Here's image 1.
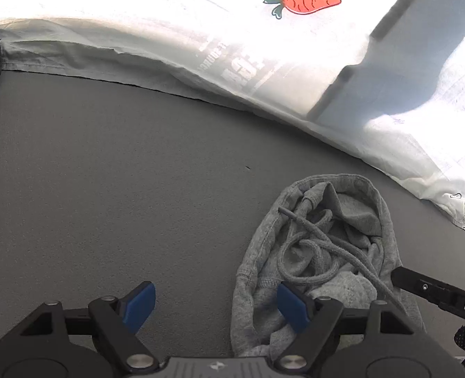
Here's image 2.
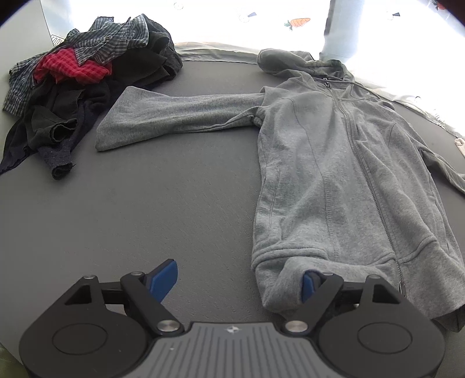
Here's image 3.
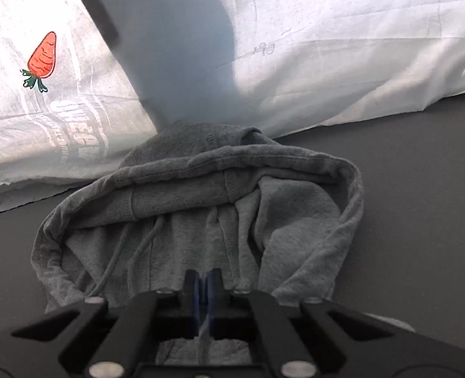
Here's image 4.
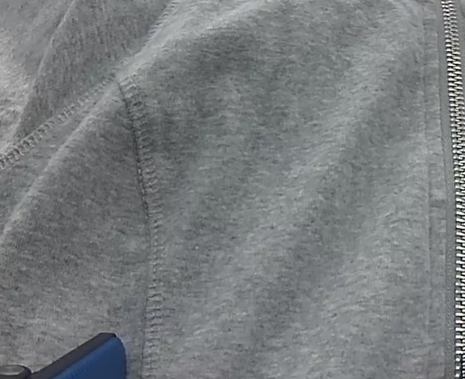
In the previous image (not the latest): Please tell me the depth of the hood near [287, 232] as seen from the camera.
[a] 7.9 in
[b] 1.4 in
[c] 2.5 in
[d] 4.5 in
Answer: a
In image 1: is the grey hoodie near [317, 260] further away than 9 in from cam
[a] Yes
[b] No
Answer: b
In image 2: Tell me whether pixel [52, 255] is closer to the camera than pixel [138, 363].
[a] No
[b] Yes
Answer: a
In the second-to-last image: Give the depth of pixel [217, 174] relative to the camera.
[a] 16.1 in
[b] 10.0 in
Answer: b
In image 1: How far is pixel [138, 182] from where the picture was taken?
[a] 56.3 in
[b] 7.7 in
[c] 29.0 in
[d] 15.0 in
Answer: b
